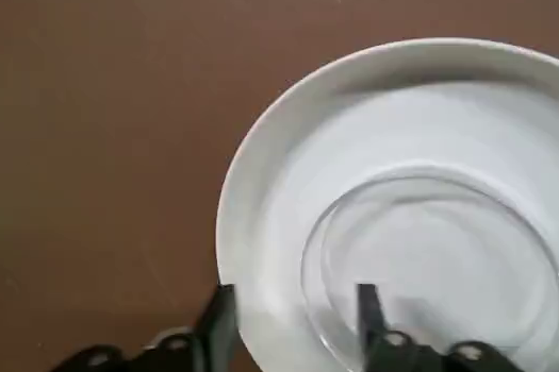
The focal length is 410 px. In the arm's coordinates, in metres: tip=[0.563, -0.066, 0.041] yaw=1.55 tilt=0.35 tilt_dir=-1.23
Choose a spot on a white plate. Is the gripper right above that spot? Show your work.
White plate: at (507, 118)
Spot straight below the gripper: (326, 261)
Gap right in the picture ~ 0.069 m
Gap up in the picture ~ 0.068 m
Picture right, in the arm's axes = (cos(yaw), sin(yaw)) = (cos(1.55), sin(1.55)) = (0.021, 1.000)
Picture up, in the arm's axes = (-sin(yaw), cos(yaw)) = (-1.000, 0.021)
Move = gap right * picture right + gap up * picture up = 0.069 * (0.021, 1.000) + 0.068 * (-1.000, 0.021) = (-0.067, 0.070) m
Goal = tip + move = (0.563, -0.066) + (-0.067, 0.070) = (0.496, 0.004) m
Distance to move = sqrt((-0.067)**2 + 0.070**2) = 0.097 m
Lined up (within 0.02 m)? 0.097 >= 0.02, so no
